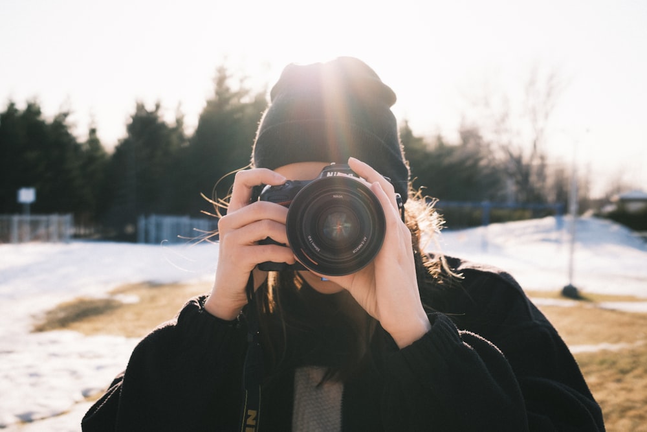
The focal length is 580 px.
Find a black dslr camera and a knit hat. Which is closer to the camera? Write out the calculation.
Black dslr camera: pixel (329, 222), depth ≈ 74.1 cm
Knit hat: pixel (331, 120), depth ≈ 84.2 cm
Compare the depths: 74.1 < 84.2
Closer: black dslr camera
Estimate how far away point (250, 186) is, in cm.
79.5
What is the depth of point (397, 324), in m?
0.679
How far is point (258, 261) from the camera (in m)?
0.748
